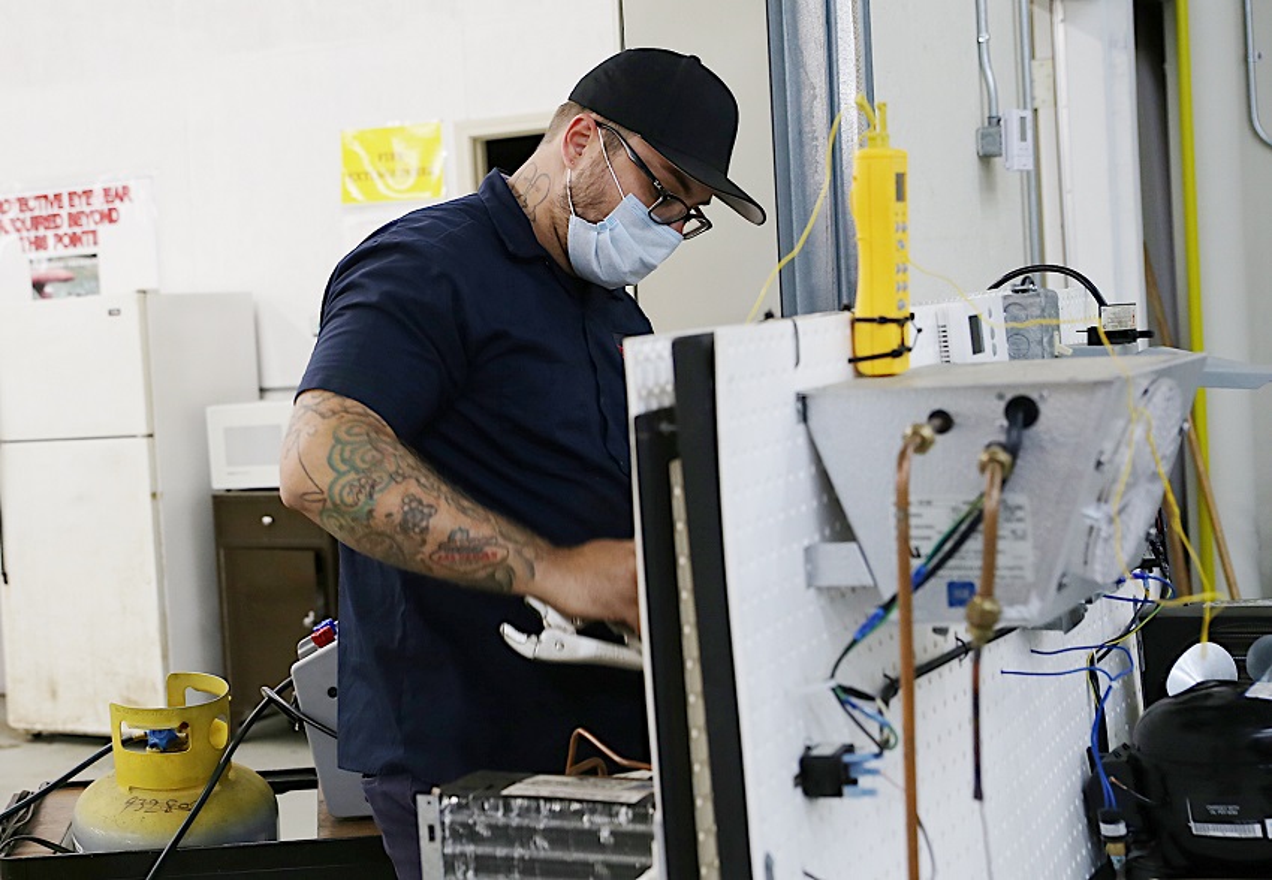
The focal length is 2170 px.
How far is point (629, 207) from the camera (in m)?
2.460
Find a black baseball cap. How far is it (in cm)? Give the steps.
Pixel: (672, 114)
Endpoints: (606, 59), (763, 210)
Apparent span = sqrt((763 - 606)^2 + (210 - 59)^2) = 218 px
Actual span: about 24.8 cm
Depth = focal length * actual span / apparent span = 2170 * 24.8 / 218 = 246.9 cm
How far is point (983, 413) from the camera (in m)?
1.738
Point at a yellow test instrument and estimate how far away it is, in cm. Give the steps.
Pixel: (882, 253)
Endpoints: (879, 107), (885, 373)
Apparent span = sqrt((885 - 879)^2 + (373 - 107)^2) = 266 px
Actual span: about 23.5 cm
Depth = focal length * actual span / apparent span = 2170 * 23.5 / 266 = 191.7 cm
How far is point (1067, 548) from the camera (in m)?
1.733
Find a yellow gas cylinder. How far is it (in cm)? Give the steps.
Pixel: (174, 778)
Endpoints: (71, 829), (223, 753)
Apparent span = sqrt((223 - 71)^2 + (829 - 753)^2) = 170 px
Actual span: about 21.5 cm
Depth = focal length * actual span / apparent span = 2170 * 21.5 / 170 = 274.4 cm
